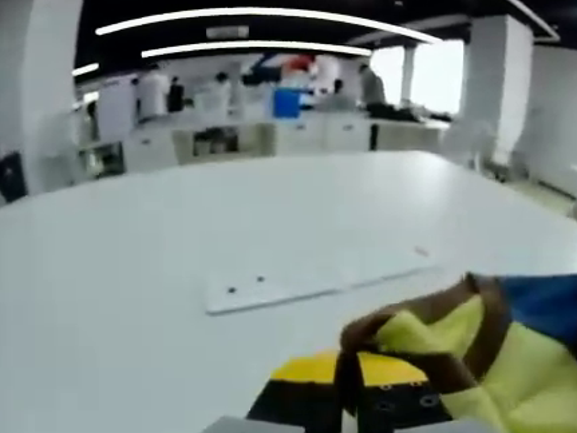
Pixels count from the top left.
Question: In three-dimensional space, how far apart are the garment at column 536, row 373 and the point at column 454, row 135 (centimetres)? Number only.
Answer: 246.0

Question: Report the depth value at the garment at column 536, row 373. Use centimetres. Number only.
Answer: 9.8

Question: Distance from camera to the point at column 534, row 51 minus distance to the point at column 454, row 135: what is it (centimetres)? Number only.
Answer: 77.6

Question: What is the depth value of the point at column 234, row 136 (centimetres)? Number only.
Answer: 457.8

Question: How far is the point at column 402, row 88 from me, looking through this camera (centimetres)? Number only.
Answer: 534.0

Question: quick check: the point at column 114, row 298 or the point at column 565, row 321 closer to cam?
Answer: point at column 565, row 321

